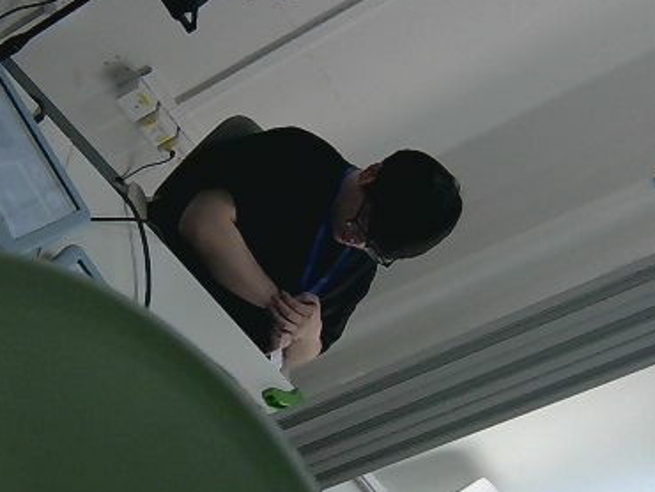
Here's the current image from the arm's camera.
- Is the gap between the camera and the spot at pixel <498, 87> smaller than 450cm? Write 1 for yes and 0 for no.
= 1
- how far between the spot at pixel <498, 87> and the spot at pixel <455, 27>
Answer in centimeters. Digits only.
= 27
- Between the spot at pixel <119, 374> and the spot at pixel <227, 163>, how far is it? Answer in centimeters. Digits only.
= 146
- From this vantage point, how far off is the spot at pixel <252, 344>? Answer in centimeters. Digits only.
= 149
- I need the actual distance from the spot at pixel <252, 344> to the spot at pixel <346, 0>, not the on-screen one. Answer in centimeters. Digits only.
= 127
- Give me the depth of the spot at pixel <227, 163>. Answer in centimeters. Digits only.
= 163
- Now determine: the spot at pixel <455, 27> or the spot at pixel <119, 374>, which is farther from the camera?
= spot at pixel <455, 27>
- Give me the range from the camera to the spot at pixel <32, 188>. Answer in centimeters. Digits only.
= 102
